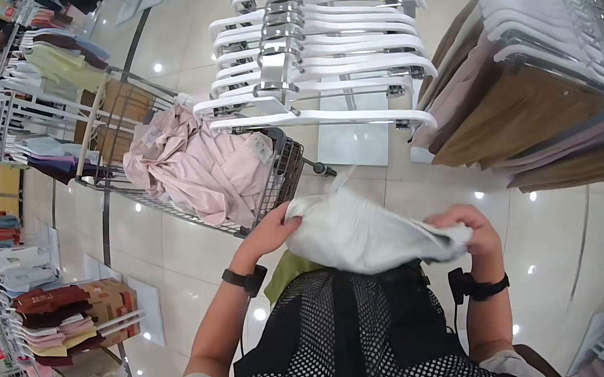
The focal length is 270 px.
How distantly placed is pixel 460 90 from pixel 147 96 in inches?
43.95

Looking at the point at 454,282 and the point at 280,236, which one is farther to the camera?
the point at 280,236

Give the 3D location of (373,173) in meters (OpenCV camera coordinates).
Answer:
(0.398, -0.081, 1.467)

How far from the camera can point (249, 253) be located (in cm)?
50.1

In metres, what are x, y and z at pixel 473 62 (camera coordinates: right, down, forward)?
(0.337, -0.244, 0.404)

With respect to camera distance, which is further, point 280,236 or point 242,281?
point 280,236

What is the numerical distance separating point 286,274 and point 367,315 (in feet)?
1.158

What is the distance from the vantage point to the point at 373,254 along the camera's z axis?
1.255ft

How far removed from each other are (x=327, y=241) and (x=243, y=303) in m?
0.198

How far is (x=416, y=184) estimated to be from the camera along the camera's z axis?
1530 mm

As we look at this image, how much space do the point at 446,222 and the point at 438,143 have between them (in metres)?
0.788

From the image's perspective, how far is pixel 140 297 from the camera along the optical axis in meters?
1.832

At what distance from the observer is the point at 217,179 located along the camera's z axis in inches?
33.22

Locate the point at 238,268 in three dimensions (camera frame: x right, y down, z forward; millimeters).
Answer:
(-119, 150, 479)

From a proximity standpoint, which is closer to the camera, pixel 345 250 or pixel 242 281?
pixel 345 250

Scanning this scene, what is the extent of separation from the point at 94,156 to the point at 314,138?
135.3cm

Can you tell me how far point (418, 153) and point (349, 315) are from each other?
1.271 meters

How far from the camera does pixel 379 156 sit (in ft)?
4.714

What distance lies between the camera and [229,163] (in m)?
0.858

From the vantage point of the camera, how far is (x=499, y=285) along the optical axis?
0.351m

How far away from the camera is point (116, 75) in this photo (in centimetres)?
135.0
